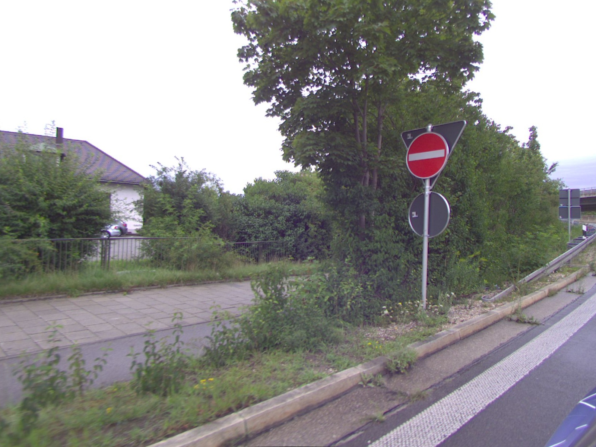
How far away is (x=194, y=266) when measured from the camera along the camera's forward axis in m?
10.4

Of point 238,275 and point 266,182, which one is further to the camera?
point 266,182

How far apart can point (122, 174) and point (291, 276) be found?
29.0 m

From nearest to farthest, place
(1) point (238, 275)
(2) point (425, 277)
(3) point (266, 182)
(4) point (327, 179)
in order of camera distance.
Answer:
(4) point (327, 179)
(2) point (425, 277)
(1) point (238, 275)
(3) point (266, 182)

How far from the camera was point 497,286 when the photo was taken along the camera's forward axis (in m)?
8.02

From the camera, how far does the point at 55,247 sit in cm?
808

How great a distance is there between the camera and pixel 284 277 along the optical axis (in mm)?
12029

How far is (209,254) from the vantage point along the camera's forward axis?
10.8 m

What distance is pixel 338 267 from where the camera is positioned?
6799mm

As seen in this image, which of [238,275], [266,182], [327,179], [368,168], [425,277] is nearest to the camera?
[327,179]

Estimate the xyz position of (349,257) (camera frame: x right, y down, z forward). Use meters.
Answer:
(0.92, 0.58, 6.60)

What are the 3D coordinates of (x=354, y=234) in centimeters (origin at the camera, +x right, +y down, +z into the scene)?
(100, 19, 652)

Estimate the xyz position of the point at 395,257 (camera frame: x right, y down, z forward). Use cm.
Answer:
(200, 67, 763)

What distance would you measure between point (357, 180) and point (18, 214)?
7054 mm

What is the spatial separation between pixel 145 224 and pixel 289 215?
5.91 metres

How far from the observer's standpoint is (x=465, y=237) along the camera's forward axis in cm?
893

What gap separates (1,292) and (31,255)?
212cm

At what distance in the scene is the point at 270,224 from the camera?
15.7 meters

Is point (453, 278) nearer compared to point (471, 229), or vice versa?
point (453, 278)

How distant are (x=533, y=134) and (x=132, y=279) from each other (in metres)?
23.5

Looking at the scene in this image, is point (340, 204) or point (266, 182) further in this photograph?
point (266, 182)

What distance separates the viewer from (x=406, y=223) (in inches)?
282

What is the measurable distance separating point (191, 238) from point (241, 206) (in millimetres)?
5140
